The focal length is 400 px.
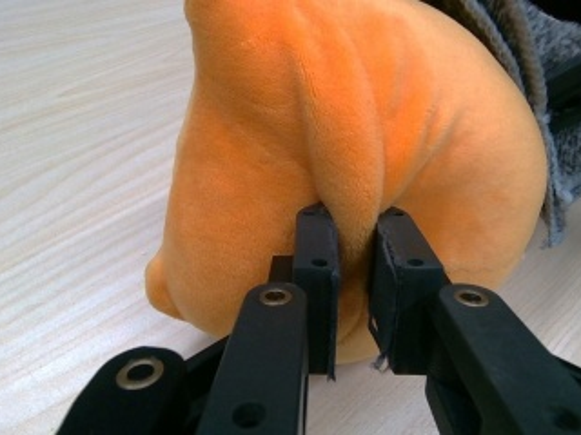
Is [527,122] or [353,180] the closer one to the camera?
[353,180]

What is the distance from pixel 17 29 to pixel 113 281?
0.25 meters

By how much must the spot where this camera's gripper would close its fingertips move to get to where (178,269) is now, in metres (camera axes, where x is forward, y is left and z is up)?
(0.001, 0.048, -0.007)

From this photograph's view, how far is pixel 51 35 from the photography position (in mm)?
307

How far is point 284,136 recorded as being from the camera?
9.4 centimetres

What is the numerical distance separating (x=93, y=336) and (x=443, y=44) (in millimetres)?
170

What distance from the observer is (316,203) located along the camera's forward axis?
0.326 ft

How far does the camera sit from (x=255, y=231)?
0.330ft

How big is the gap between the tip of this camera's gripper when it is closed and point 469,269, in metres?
0.04

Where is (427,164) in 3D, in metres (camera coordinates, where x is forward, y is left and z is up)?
(0.099, -0.035, 0.014)

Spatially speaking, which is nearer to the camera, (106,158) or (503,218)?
(503,218)

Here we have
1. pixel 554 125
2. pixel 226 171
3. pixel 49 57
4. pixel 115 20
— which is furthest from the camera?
pixel 115 20

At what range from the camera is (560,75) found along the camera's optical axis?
5.80 inches

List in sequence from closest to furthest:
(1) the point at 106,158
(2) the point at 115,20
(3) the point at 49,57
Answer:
(1) the point at 106,158
(3) the point at 49,57
(2) the point at 115,20

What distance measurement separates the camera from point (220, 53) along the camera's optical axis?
0.09 meters

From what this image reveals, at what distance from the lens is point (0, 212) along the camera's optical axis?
0.20 meters

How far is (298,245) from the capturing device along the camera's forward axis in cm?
8.4

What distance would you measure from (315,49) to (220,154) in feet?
0.11

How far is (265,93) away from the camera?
0.09m

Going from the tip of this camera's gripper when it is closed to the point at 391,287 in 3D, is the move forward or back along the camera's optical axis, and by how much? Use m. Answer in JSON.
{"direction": "back", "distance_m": 0.034}

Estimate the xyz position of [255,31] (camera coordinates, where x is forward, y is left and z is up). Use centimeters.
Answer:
(8.7, 0.8, 4.1)

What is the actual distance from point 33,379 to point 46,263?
0.05 meters

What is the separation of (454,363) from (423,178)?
53 mm

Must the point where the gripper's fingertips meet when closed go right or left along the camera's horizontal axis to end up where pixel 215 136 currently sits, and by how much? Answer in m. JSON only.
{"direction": "left", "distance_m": 0.035}

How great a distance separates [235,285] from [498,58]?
120mm

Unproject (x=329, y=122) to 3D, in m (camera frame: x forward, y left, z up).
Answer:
(0.086, -0.009, 0.021)
